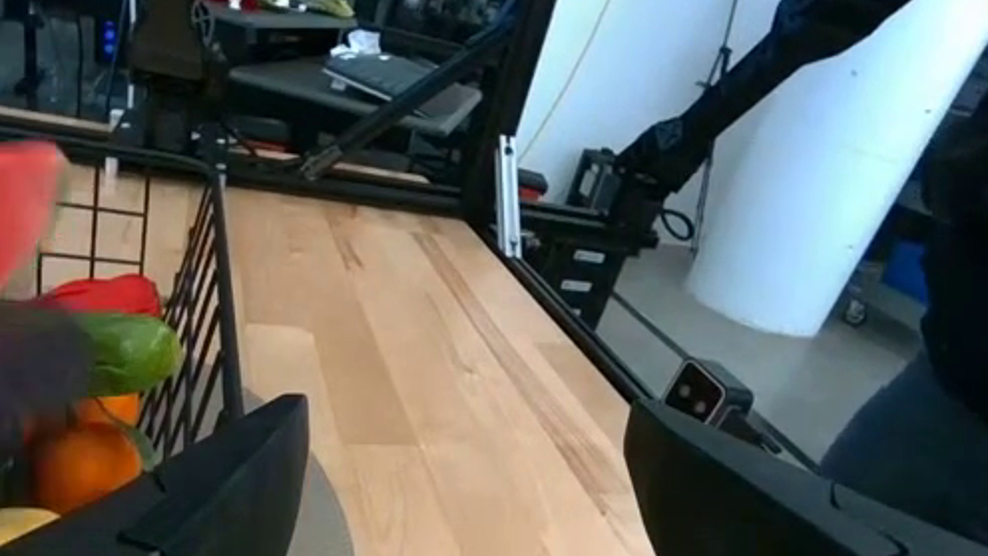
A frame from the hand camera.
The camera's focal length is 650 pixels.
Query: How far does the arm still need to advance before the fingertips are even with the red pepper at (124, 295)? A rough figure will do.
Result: about 219 millimeters
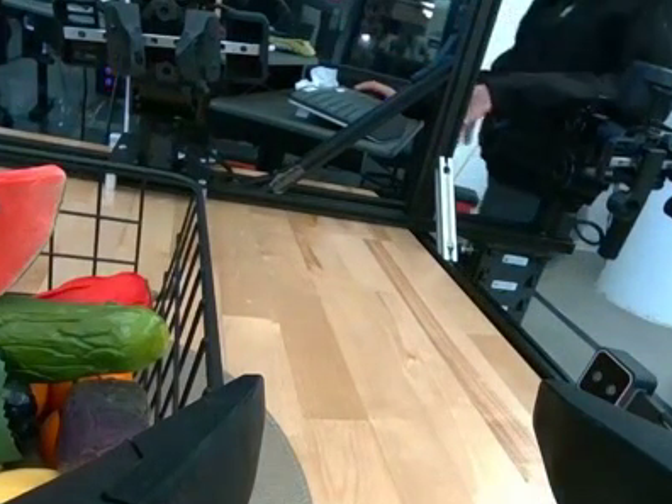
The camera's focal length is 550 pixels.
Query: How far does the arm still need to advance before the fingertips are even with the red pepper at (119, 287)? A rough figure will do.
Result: about 225 millimeters
